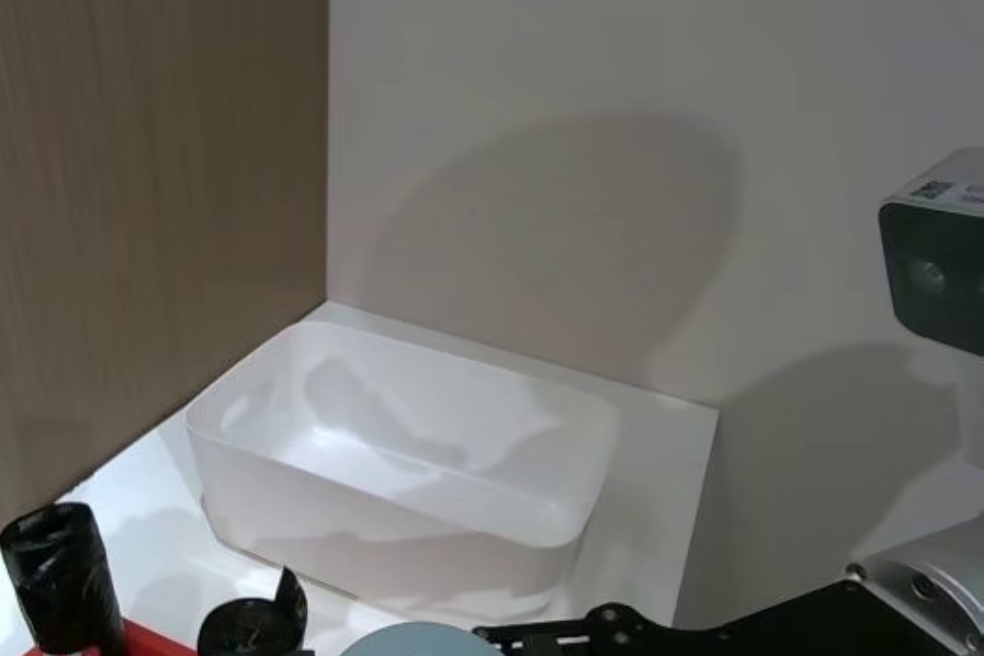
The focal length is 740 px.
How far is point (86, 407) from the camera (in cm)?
62.6
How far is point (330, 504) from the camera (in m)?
0.497
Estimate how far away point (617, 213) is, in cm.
73.1
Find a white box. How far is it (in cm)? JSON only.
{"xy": [397, 470], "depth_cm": 68.0}
